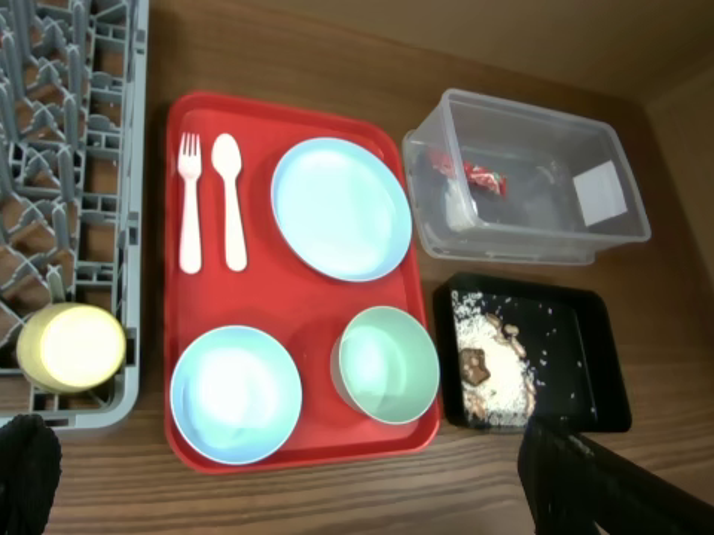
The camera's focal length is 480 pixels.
### Camera-to-black tray range? (Unit: millimeters) Tell me briefly.
Estimated at 635 millimetres.

### which one is more distant the yellow cup or the food scraps
Answer in a sentence.
The food scraps are further.

### I need the width of the yellow cup. (Unit: millimeters) Tell me briefly.
Maybe 72 millimetres.

